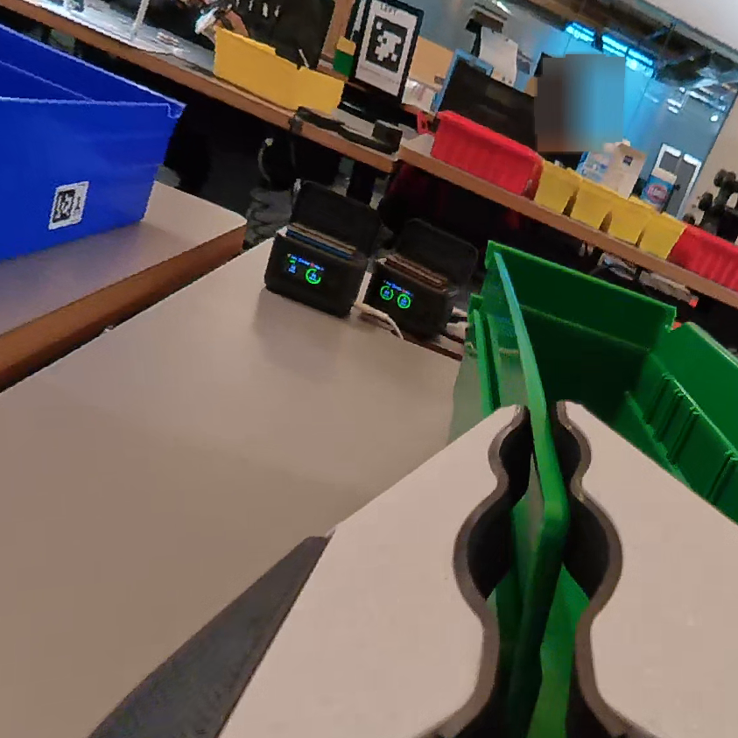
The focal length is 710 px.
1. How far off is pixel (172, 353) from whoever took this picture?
49.4 cm
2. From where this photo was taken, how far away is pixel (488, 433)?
11.5 cm
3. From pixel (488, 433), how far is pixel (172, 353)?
40.1 cm
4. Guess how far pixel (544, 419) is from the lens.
13.0 cm
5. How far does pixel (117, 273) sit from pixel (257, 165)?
149.5 cm
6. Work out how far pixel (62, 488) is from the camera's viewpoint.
33.9 cm
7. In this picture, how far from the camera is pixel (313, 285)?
65.4 cm
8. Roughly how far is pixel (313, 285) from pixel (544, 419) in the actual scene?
53.3 cm
